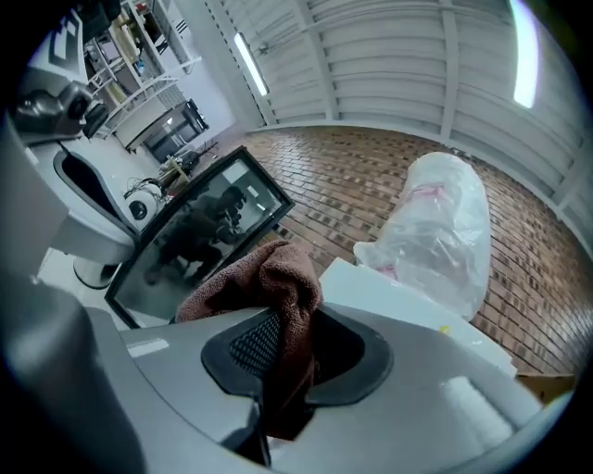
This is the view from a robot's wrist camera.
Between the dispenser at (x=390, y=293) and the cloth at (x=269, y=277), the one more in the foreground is the cloth.
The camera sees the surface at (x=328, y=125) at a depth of 157.1 cm.
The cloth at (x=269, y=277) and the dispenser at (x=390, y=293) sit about 11.6 cm from each other.
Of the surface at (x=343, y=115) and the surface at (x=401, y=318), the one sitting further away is the surface at (x=343, y=115).
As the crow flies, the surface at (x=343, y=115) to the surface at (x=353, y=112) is 18.5 cm.
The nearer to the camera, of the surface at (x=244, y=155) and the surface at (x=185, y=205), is the surface at (x=185, y=205).
